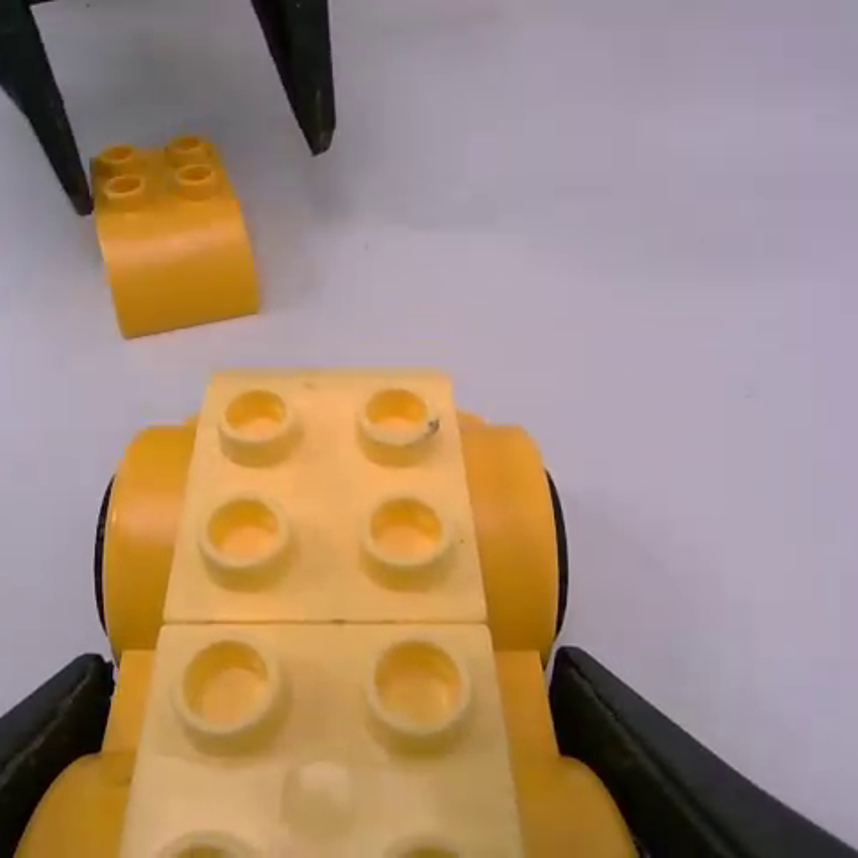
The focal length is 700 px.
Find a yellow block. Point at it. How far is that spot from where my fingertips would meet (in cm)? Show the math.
Where the fingertips would meet: pixel (332, 694), depth ≈ 9.5 cm
Yellow block: pixel (168, 215), depth ≈ 15.5 cm
Forward = object depth - fingertip depth = 15.5 - 9.5 = 6.0 cm
Right of the fingertips ≈ -3.6 cm
Down from the fingertips ≈ -8.4 cm
Total distance = √(forward² + right² + down²) = √(6.0² + (-3.6)² + (-8.4)²) = 10.9 cm
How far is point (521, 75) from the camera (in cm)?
25.0
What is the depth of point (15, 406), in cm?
14.6
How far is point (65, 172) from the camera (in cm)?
15.3
